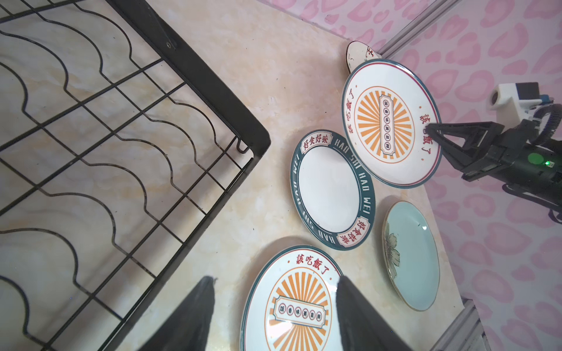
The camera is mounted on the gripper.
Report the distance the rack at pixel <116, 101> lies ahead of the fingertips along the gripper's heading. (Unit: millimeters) 164 mm in the pointing direction.
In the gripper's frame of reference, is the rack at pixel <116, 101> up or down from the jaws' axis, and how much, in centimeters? For the arm to point straight at the rack at pixel <116, 101>, its up/down shift in the gripper's frame is 5.9 cm up.
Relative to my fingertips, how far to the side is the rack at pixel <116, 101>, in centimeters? Looks like 16.8 cm to the left.
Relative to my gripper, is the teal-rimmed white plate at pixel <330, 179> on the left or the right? Right!
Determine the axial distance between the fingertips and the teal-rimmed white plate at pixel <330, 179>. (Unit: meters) Still 0.269 m.
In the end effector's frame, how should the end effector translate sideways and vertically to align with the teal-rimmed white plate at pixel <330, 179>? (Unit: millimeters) You'd move 113 mm to the right and 87 mm down.
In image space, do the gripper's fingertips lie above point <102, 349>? Yes.
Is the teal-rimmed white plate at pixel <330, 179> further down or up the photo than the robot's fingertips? The teal-rimmed white plate at pixel <330, 179> is further up in the photo.
